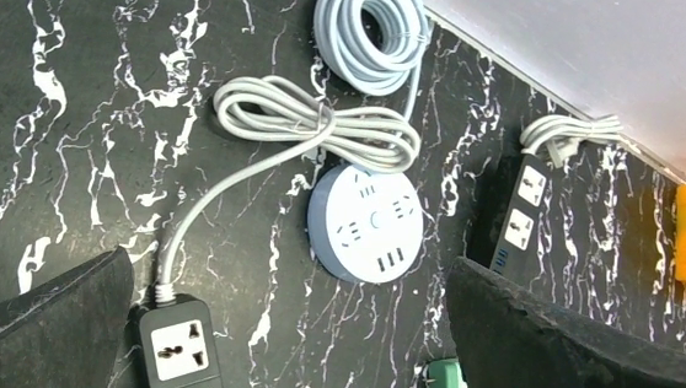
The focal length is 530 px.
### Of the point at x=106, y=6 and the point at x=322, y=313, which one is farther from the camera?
The point at x=322, y=313.

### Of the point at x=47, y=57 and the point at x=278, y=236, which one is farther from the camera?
The point at x=278, y=236.

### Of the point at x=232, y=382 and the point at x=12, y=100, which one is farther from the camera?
The point at x=232, y=382.

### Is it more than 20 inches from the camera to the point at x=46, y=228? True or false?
False.

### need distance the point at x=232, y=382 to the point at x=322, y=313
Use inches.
3.8 inches.

